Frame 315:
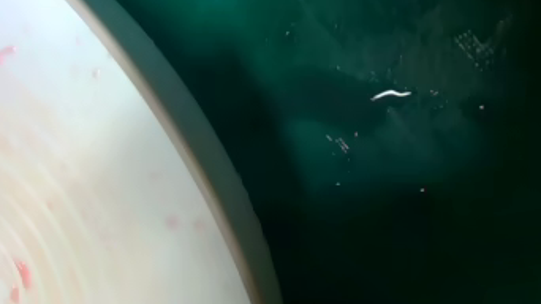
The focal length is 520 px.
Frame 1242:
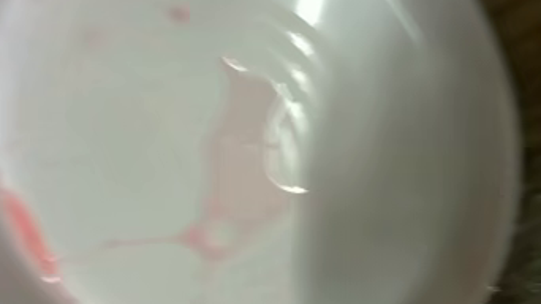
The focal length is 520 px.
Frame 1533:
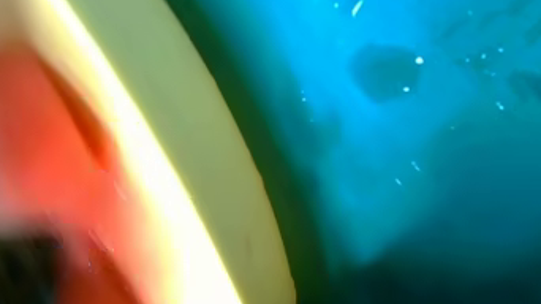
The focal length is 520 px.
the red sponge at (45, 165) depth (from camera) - 11 cm
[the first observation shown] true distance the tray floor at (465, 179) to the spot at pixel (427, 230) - 1 cm
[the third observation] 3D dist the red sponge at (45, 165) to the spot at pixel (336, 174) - 7 cm
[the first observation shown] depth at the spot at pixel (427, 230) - 8 cm
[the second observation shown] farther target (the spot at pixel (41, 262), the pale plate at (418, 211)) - the spot at pixel (41, 262)
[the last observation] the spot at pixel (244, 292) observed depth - 8 cm
